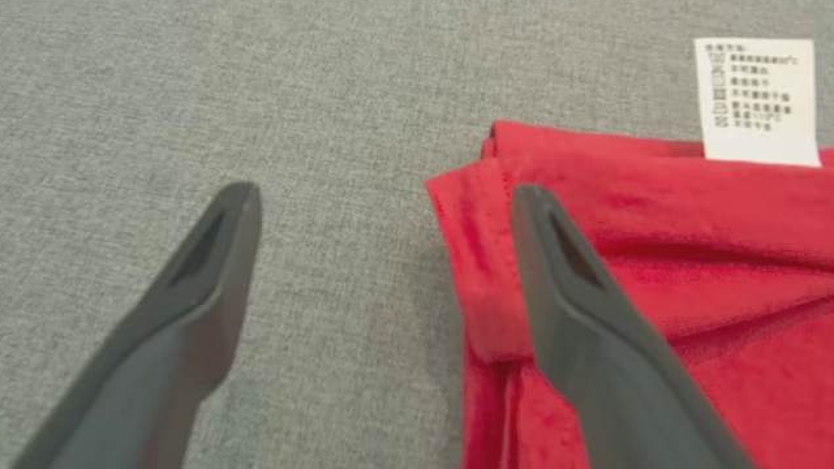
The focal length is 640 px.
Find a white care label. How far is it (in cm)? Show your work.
Location: (757, 81)
Endpoints: (699, 105), (815, 98)
Apparent size = sqrt((815 - 699)**2 + (105 - 98)**2) = 116 px
True size ~ 2.5 cm
Distance = focal length * true size / apparent size = 640 * 2.5 / 116 = 13.8 cm
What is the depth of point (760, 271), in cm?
13.1
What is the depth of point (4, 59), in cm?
20.8
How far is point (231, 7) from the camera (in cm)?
22.5
